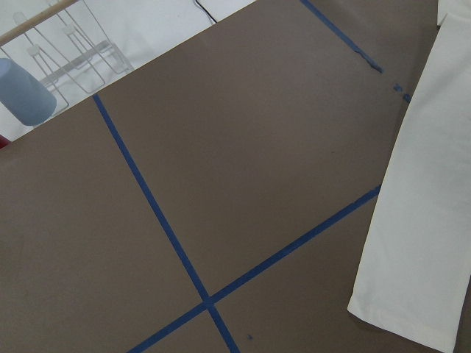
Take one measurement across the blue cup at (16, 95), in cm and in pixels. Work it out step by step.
Real span ≈ 7.0 cm
Edge pixels: (6, 106), (34, 77)
Span in pixels = √((34 − 6)² + (106 − 77)²) = 40 px
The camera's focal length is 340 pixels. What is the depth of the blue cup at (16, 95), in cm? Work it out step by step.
Depth = focal length × real span / span in pixels = 340 × 7.0 / 40 = 59.5 cm
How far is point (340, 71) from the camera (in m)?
0.542
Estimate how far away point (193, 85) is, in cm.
57.0
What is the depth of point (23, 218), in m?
0.518
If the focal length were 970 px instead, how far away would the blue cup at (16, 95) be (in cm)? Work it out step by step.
Depth = focal length × real span / span in pixels = 970 × 7.0 / 40 = 169.8 cm
